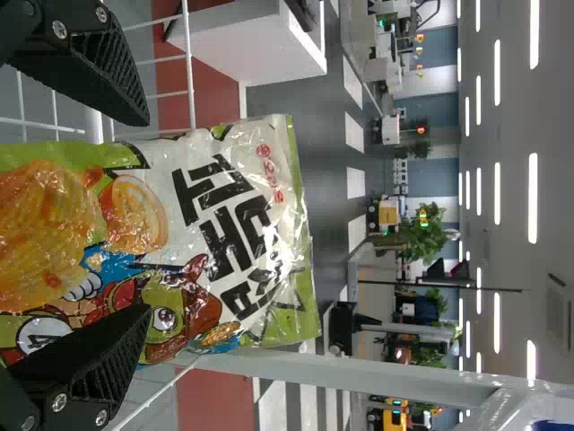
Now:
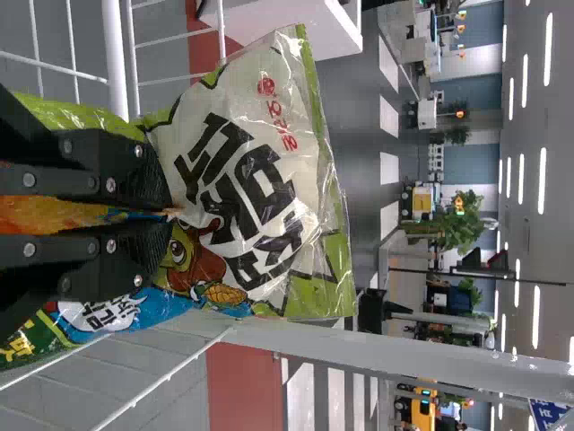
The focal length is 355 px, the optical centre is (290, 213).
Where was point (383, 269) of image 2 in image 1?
[352, 282]
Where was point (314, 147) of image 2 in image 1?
moved
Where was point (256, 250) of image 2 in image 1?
moved
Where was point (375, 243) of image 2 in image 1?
[343, 257]
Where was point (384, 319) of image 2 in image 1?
[354, 331]
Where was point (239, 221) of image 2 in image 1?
moved
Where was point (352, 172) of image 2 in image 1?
[319, 187]
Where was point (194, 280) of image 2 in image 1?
moved
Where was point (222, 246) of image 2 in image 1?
moved
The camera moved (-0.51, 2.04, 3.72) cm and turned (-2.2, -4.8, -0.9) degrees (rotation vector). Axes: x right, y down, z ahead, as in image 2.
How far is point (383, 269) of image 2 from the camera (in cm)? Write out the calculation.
Match in image 1: (352, 282)
Lens distortion: small
Corrected for the turn = (352, 282) rotated by (2.2, 4.8, 0.9) degrees = (382, 270)
Shift in x = 382 - 383 = -1 px, too small to triangulate
Estimated depth ≈ 524.3 cm
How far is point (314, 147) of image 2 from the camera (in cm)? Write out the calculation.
Match in image 1: it moved, so can't triangulate
Estimated depth ≈ 19.9 cm
